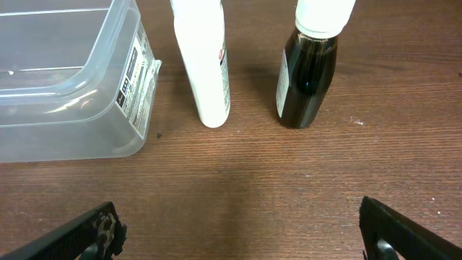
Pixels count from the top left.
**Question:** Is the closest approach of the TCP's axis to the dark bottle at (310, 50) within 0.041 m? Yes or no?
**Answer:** no

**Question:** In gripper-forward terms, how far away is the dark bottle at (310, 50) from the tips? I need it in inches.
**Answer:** 3.2 in

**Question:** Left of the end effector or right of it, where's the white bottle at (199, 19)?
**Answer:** left

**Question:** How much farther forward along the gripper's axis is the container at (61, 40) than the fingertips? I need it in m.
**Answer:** 0.183 m

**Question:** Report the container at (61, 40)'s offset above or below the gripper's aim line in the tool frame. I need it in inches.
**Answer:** 2.2 in up

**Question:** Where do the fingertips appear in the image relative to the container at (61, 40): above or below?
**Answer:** below

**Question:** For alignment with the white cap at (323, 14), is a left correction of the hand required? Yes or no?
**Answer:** no

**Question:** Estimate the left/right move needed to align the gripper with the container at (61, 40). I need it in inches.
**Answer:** 6.9 in to the left

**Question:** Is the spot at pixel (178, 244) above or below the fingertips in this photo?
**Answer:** below

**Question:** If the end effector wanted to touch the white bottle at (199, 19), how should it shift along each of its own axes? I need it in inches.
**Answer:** 0.6 in to the left; 2.9 in up; 2.8 in forward

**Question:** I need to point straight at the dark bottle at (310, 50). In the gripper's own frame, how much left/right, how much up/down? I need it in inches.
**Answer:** 2.0 in to the right; 2.2 in up

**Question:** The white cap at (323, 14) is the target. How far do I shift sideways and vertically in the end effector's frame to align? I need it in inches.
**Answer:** 2.0 in to the right; 3.0 in up

